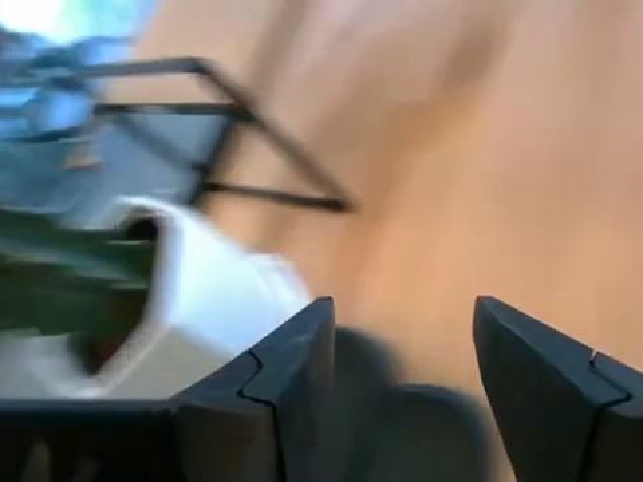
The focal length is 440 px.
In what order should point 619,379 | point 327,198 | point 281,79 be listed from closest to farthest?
point 619,379 < point 327,198 < point 281,79

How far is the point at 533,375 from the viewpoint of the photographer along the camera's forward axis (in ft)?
0.236

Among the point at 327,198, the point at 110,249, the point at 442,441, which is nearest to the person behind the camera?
the point at 442,441

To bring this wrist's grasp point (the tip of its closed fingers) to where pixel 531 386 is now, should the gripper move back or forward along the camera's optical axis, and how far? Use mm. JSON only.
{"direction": "back", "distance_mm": 36}

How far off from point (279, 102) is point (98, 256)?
28.0 cm

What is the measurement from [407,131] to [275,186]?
141 millimetres

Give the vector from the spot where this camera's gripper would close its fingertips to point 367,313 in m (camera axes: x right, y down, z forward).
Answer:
(0.017, 0.035, 0.220)

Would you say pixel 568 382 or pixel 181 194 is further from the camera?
pixel 181 194

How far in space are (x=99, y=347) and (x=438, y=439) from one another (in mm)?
213

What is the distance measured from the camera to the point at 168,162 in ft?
1.767

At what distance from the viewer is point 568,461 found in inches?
2.45

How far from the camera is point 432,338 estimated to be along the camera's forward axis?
0.295m

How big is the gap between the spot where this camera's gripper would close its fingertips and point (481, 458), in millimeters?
179

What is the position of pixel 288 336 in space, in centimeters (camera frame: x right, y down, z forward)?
(-0.6, 1.8, 8.4)

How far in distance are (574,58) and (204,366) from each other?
339 millimetres

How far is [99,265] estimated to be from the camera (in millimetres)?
269

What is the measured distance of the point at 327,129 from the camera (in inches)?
16.83

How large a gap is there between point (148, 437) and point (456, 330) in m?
0.276

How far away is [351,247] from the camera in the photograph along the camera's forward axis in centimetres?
35.9

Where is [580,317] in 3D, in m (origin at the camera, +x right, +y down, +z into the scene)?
(0.157, 0.047, 0.250)

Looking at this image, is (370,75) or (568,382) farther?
(370,75)

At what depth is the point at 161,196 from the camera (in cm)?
52.2

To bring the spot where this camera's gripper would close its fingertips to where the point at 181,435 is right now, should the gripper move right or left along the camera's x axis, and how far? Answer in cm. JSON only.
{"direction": "left", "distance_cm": 3.2}

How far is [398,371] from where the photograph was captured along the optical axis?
296mm

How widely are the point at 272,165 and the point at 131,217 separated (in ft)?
0.604

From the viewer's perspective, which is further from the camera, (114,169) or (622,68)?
(114,169)

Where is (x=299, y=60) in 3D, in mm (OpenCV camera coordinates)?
(-24, -203, 493)
